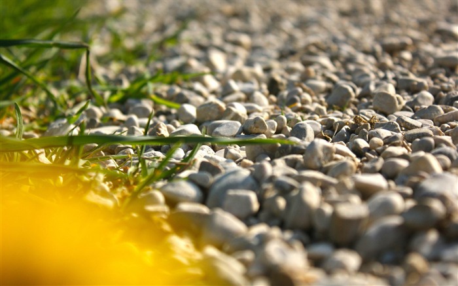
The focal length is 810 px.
Q1. What's the z-distance of the surface at (449, 220) from the camera?
a: 40 inches
b: 28 inches
c: 14 inches
d: 20 inches
A1. c

Q2. How far off is the surface at (96, 224) from the gray stone at pixel (383, 237)?
a: 5 inches
b: 11 inches
A2. a

Q3. How far back from the lens is the grass blade at pixel (18, 122)?
a: 9 inches
b: 17 inches
A3. b

Q4. Distance of the gray stone at pixel (383, 237) from the lens?
a: 40 inches
b: 28 inches
c: 20 inches
d: 14 inches
A4. d

Q5. Depth of the surface at (394, 232) from the viewer?
a: 38 inches
b: 14 inches
c: 23 inches
A5. b

